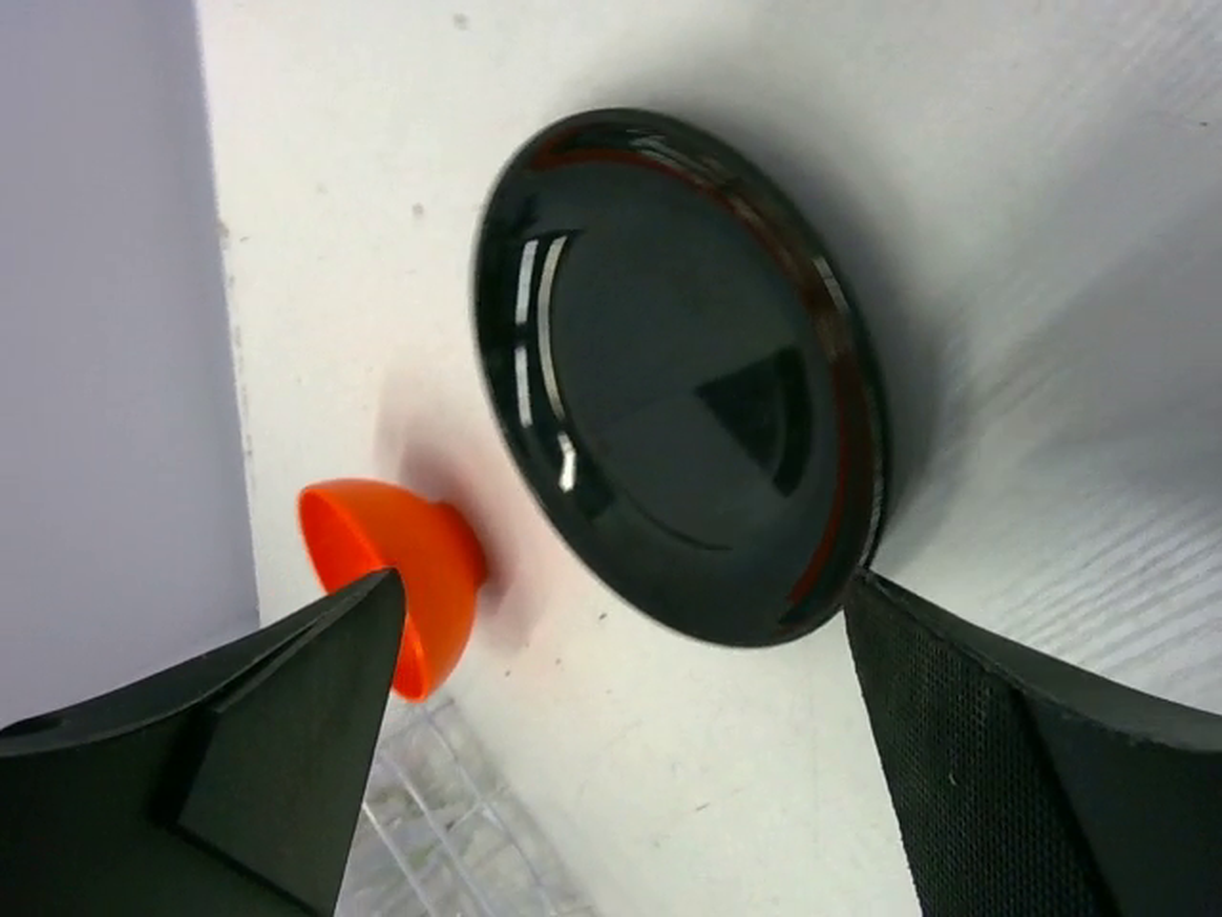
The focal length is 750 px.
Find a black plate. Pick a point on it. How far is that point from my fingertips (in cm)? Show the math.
Where the fingertips would meet: pixel (619, 560), depth: about 14.9 cm
Black plate: pixel (684, 392), depth: about 21.1 cm
Forward = object depth - fingertip depth = 21.1 - 14.9 = 6.2 cm
Right of the fingertips: about 1.8 cm
Down from the fingertips: about -4.0 cm
Straight-line distance = sqrt(forward^2 + right^2 + down^2) = sqrt(6.2^2 + 1.8^2 + (-4.0)^2) = 7.6 cm
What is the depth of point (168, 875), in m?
0.075
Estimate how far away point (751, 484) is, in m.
0.205
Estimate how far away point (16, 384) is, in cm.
47.6
